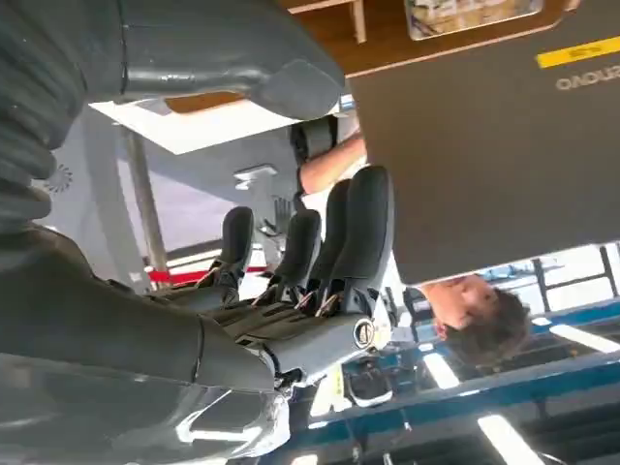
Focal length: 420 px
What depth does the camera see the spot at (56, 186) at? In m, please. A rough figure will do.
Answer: Estimated at 1.41m.
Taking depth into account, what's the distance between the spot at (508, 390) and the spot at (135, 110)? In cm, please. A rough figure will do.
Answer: Just about 418cm.
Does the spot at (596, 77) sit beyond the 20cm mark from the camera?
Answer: yes
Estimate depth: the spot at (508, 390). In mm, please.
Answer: I'd say 3768mm.
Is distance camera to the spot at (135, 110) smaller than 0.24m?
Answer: no
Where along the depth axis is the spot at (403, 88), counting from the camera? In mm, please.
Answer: Somewhere near 325mm.
